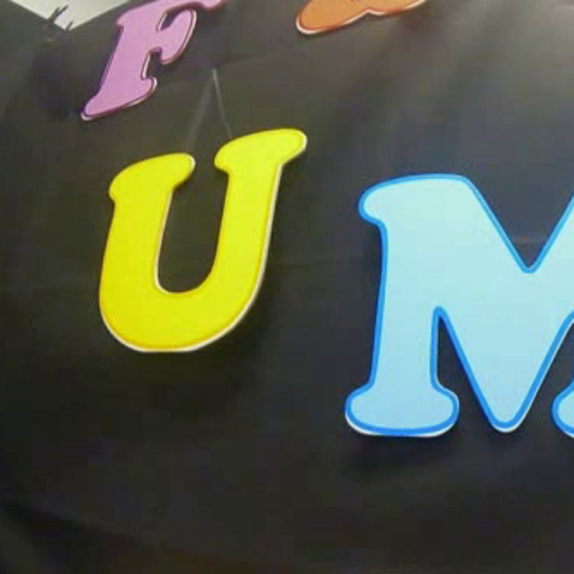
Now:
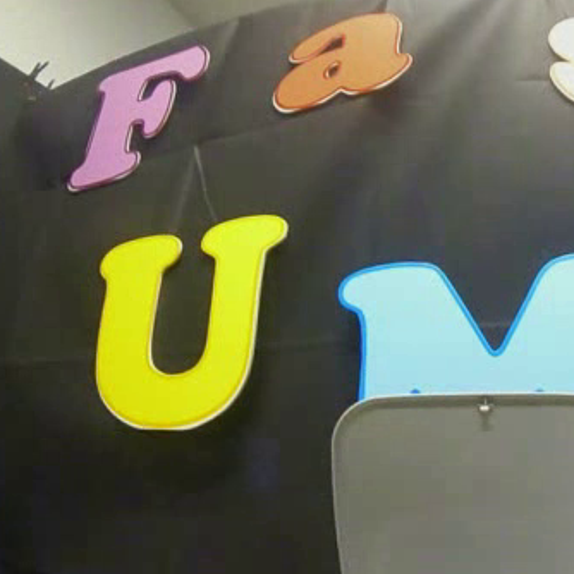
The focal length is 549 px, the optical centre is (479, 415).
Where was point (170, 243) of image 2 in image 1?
[182, 160]
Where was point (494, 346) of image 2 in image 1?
[527, 262]
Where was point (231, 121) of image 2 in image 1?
[252, 44]
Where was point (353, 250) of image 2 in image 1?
[377, 163]
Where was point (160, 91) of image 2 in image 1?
[180, 21]
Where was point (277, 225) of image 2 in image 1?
[296, 139]
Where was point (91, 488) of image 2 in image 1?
[91, 420]
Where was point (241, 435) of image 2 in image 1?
[250, 360]
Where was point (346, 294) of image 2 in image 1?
[367, 207]
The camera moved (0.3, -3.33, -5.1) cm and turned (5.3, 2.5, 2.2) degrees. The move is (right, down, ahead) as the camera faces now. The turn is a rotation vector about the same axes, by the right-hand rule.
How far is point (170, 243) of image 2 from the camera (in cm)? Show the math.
Match in image 1: (182, 160)
Lens distortion: too large to triangulate
Estimated depth ≈ 62.1 cm
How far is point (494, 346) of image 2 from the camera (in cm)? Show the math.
Match in image 1: (527, 262)
Lens distortion: too large to triangulate
Estimated depth ≈ 54.9 cm
